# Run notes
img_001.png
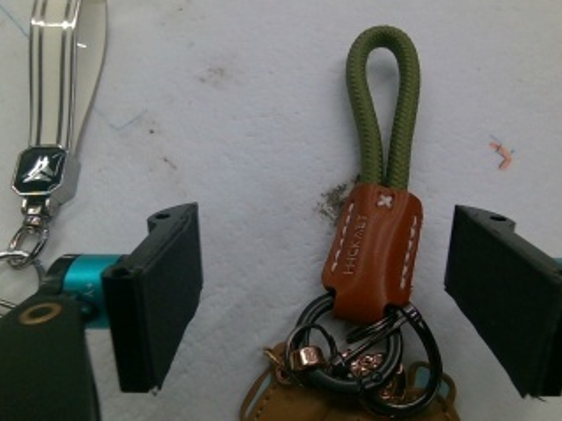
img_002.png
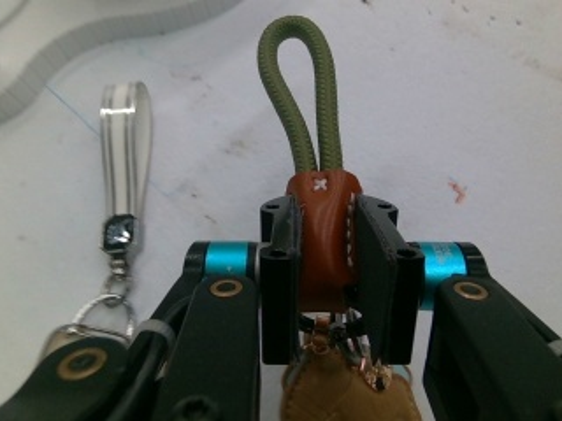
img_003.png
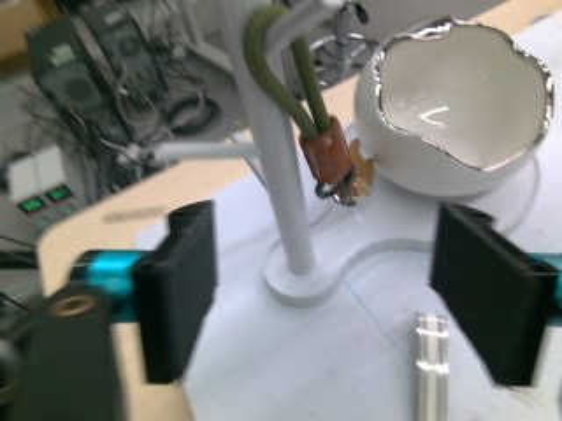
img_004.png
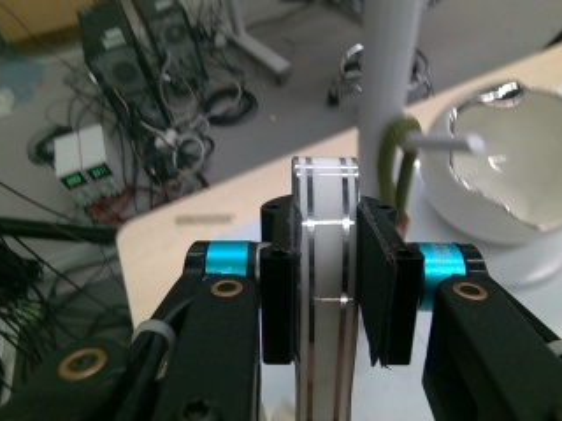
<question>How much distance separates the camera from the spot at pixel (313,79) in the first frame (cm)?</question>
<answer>14.4 centimeters.</answer>
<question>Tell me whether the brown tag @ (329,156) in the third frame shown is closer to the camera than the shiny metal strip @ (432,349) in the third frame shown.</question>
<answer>Yes.</answer>
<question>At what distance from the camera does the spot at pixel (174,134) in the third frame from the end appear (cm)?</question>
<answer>20.1 centimeters.</answer>
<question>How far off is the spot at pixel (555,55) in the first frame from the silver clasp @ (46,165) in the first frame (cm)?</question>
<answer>18.9 centimeters.</answer>
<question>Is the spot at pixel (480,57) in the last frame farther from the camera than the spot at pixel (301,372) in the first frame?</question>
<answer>Yes.</answer>
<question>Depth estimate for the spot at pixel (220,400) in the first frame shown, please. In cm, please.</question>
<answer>10.3 centimeters.</answer>
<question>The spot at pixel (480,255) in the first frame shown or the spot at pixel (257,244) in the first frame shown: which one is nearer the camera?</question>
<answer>The spot at pixel (480,255) in the first frame shown.</answer>
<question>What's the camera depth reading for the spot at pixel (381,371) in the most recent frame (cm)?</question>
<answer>29.2 centimeters.</answer>
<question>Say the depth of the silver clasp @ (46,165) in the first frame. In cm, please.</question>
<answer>12.4 centimeters.</answer>
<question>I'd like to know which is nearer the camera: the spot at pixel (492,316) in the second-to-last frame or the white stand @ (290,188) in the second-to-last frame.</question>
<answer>The spot at pixel (492,316) in the second-to-last frame.</answer>
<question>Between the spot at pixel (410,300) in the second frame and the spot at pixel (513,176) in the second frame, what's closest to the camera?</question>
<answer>The spot at pixel (410,300) in the second frame.</answer>
